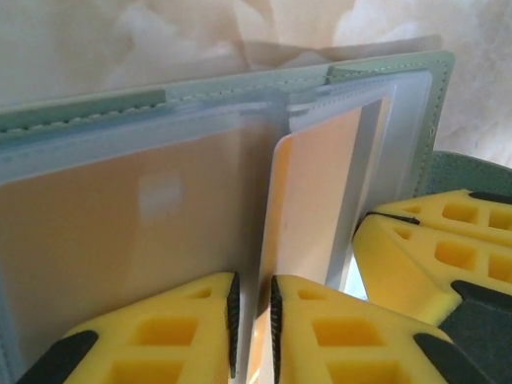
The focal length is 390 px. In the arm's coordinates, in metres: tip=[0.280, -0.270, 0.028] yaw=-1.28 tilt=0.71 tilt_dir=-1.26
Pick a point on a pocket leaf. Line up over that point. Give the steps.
Pocket leaf: at (314, 196)
Where the gripper would land: (246, 283)
Error right in the image ≈ 0.023 m
Error up in the image ≈ 0.015 m
Image right, in the arm's axes = (cos(yaw), sin(yaw)) = (cos(-1.28), sin(-1.28)) = (0.287, -0.958)
Image up, in the arm's axes = (-sin(yaw), cos(yaw)) = (0.958, 0.287)
Move = error right × image right + error up × image up = 0.023 × (0.287, -0.958) + 0.015 × (0.958, 0.287) = (0.021, -0.018) m
New position = tip + move = (0.280, -0.270) + (0.021, -0.018) = (0.301, -0.288) m
Distance to move = √(0.021² + (-0.018)²) = 0.028 m
Lined up before moving (within 0.02 m)? 0.028 ≥ 0.02, so no
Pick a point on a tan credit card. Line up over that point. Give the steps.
Tan credit card: at (324, 157)
Where the gripper would land: (246, 283)
Error right in the image ≈ 0.026 m
Error up in the image ≈ 0.025 m
Image right, in the arm's axes = (cos(yaw), sin(yaw)) = (cos(-1.28), sin(-1.28)) = (0.287, -0.958)
Image up, in the arm's axes = (-sin(yaw), cos(yaw)) = (0.958, 0.287)
Move = error right × image right + error up × image up = 0.026 × (0.287, -0.958) + 0.025 × (0.958, 0.287) = (0.031, -0.018) m
New position = tip + move = (0.280, -0.270) + (0.031, -0.018) = (0.311, -0.288) m
Distance to move = √(0.031² + (-0.018)²) = 0.036 m
Lined up before moving (within 0.02 m)? 0.036 ≥ 0.02, so no
